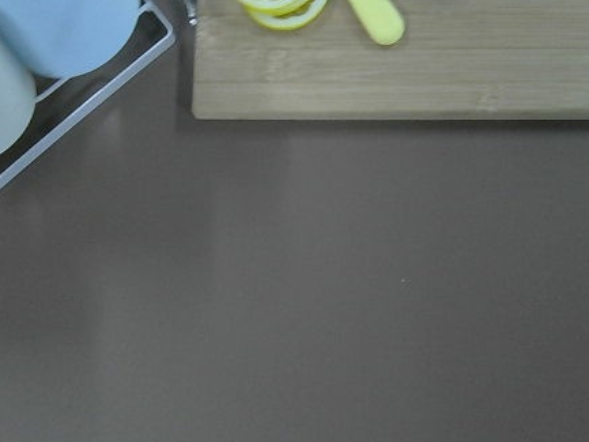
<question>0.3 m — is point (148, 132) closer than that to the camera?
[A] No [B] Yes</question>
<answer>[A]</answer>
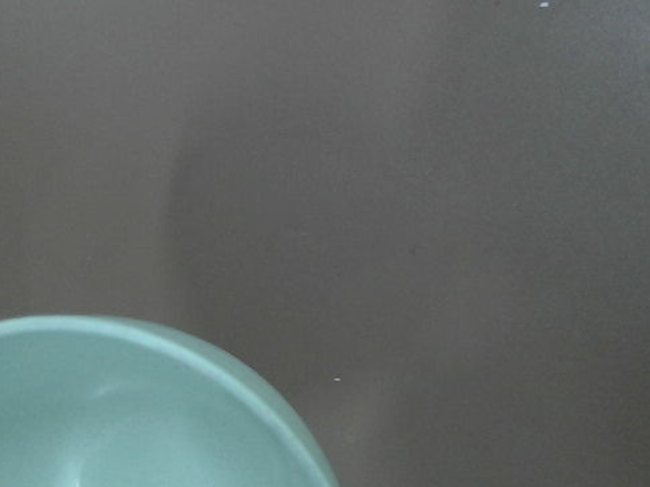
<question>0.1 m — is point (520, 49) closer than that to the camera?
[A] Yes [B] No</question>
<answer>[B]</answer>
